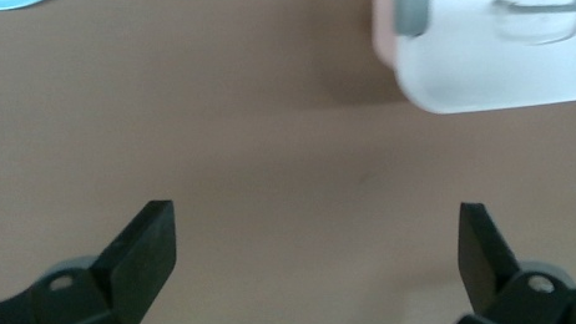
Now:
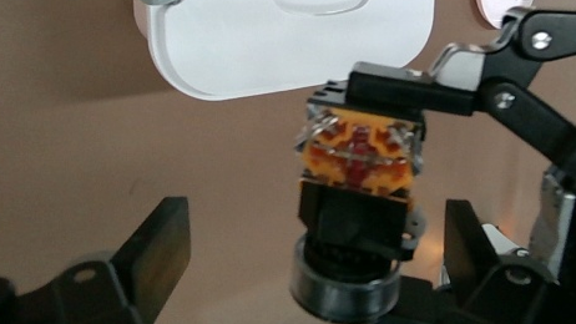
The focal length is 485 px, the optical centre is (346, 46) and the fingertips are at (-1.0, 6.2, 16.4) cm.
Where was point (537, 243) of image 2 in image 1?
out of view
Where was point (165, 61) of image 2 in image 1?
[406, 80]
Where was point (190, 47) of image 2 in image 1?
[426, 70]
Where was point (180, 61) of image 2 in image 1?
[417, 81]
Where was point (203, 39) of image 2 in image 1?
[438, 63]
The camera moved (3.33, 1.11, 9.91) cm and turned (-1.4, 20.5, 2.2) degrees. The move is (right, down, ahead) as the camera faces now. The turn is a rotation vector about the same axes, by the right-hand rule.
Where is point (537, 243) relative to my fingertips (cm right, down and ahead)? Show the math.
Same point in image 1: out of view, so can't triangulate
Depth by eye ~ 18.5 cm
Right of the camera = (x - centre x) * depth / focal length = (537 - 346) * 18.5 / 485 = 7.3 cm
Down from the camera = (y - centre y) * depth / focal length = (243 - 46) * 18.5 / 485 = 7.5 cm
From the fingertips = (right, down, depth) - fingertips = (7.3, 7.5, 18.5) - (-1.0, 6.2, 16.4) = (8.3, 1.3, 2.1) cm
Would the fingertips close on that exact spot? no
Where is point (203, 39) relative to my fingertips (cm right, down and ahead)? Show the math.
Same point in image 1: (438, 63)
Lens distortion: small
Without the rotation = (438, 63) rotated by (1.4, -20.5, -2.2) degrees = (263, 51)
Shift in x = 263 - 203 = 60 px
Pixels from centre = 263 - 346 = -83 px
Depth = (focal length * move right - pixels from centre * move ahead) / shift = (485 * 3.33 - (-83) * 9.91) / 60 = (1615.05 - (-822.53)) / 60 = 2437.58 / 60 = 40.6 cm
Right of the camera = (x - centre x) * depth / focal length = (203 - 346) * 40.6 / 485 = -12.0 cm
Down from the camera = (y - centre y) * depth / focal length = (39 - 46) * 40.6 / 485 = -0.6 cm
From the fingertips = (right, down, depth) - fingertips = (-12.0, -0.6, 40.6) - (-1.0, 6.2, 16.4) = (-11.0, -6.8, 24.2) cm
Would the fingertips close on that exact spot? no
